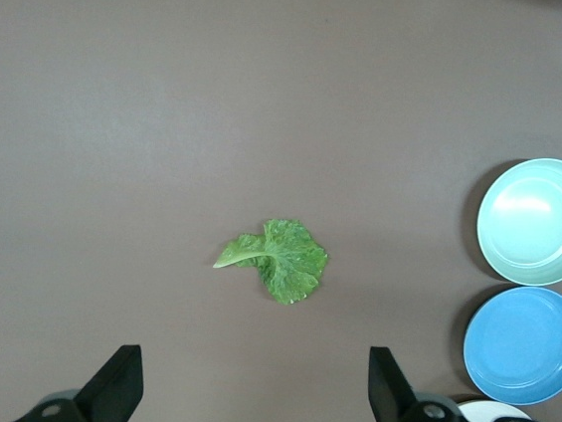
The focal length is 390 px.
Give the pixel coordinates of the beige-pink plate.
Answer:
(495, 413)

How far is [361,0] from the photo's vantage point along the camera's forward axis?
23.02 inches

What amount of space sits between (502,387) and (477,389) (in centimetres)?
3.8

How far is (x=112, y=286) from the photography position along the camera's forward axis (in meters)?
0.608

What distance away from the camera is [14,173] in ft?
1.941

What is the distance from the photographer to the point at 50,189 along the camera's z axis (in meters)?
0.595

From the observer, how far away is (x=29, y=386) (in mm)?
617

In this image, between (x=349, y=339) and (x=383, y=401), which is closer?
(x=383, y=401)

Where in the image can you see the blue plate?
(525, 344)

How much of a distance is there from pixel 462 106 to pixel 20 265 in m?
0.737

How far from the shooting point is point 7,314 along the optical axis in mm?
608

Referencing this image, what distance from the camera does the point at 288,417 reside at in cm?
63.1

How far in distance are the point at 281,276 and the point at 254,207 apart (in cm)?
11.4

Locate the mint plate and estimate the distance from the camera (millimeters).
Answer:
[537, 221], 608 millimeters

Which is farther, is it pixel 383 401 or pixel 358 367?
pixel 358 367

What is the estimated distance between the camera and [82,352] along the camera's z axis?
0.615 metres

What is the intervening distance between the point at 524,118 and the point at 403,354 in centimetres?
42.2

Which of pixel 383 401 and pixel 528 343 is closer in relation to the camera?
pixel 383 401

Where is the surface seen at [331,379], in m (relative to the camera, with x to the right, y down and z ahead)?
(0.084, 0.279, 0.628)

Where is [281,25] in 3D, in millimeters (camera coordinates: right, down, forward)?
(0, -278, 584)
